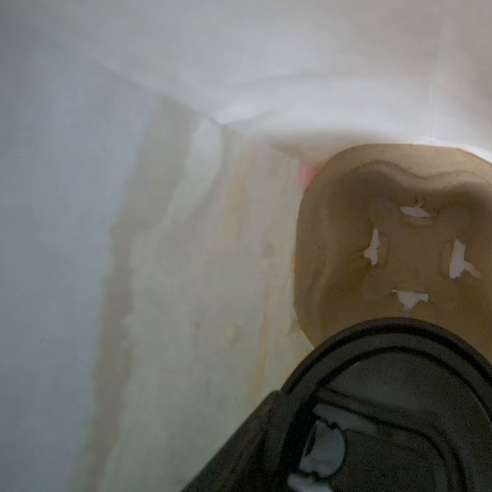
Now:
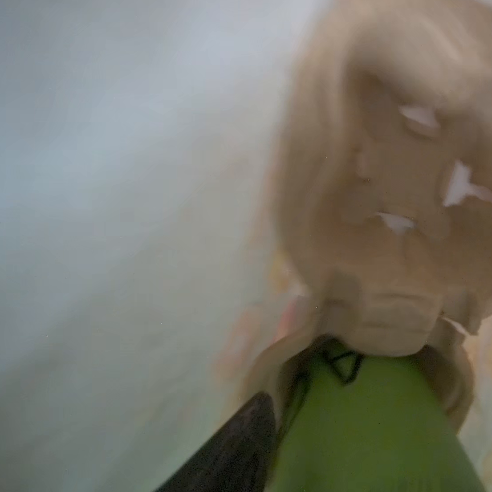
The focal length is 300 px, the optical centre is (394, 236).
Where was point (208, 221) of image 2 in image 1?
[252, 327]
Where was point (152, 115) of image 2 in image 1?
[215, 238]
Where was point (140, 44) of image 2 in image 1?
[213, 185]
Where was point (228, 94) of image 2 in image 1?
[279, 222]
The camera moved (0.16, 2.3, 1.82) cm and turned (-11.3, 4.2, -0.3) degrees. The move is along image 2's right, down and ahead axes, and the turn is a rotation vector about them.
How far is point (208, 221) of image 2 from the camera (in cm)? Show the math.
Same point in image 1: (252, 327)
Lens distortion: small, but non-square pixels can throw off triangulation
Estimated depth: about 16.7 cm
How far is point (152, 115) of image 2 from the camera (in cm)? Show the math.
Same point in image 1: (215, 238)
Lens distortion: small, but non-square pixels can throw off triangulation
Estimated depth: about 15.1 cm
